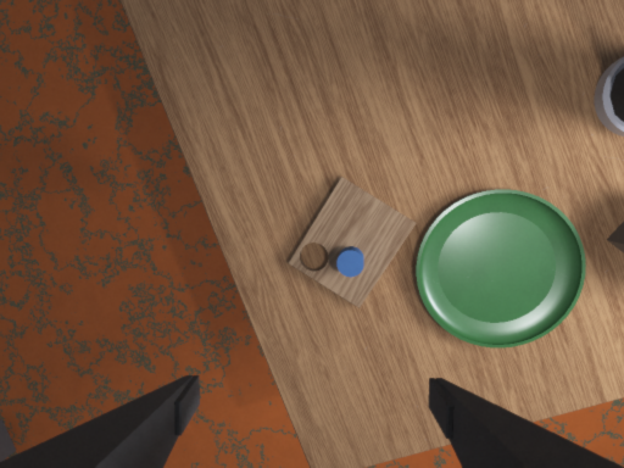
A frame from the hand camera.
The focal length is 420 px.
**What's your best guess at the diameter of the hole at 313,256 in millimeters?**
35

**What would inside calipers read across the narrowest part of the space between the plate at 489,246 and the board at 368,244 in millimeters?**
16

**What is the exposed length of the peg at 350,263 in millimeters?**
28

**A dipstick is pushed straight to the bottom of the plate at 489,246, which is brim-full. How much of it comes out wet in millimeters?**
12

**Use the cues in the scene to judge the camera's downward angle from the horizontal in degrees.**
80

